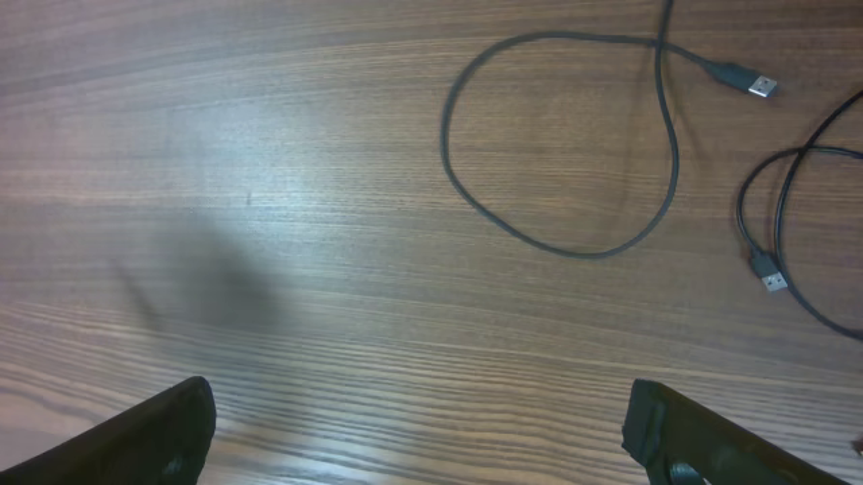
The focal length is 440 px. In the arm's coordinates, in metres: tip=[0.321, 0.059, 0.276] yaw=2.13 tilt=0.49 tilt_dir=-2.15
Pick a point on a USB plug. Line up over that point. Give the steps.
USB plug: pixel (762, 263)
Where the gripper would land: (501, 286)
Error right in the image ≈ 0.195 m
Error up in the image ≈ 0.024 m
Image right, in the arm's axes = (cos(yaw), sin(yaw)) = (cos(2.13), sin(2.13)) = (-0.531, 0.848)
Image up, in the arm's axes = (-sin(yaw), cos(yaw)) = (-0.848, -0.531)
Move = error right × image right + error up × image up = 0.195 × (-0.531, 0.848) + 0.024 × (-0.848, -0.531) = (-0.124, 0.153) m
Target = tip + move = (0.321, 0.059) + (-0.124, 0.153) = (0.197, 0.212) m
Length of the move = √((-0.124)² + 0.153²) = 0.197 m
Lined up already (within 0.02 m)? 0.197 ≥ 0.02, so no
